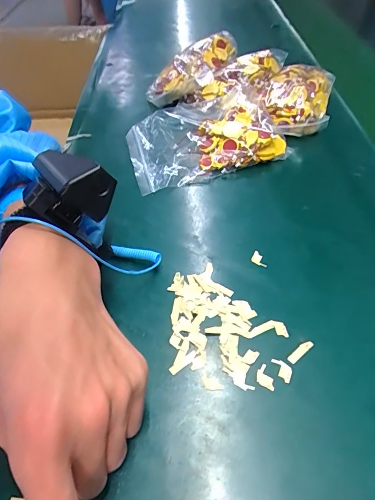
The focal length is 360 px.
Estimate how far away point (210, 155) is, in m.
0.391
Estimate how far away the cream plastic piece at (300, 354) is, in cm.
24.8
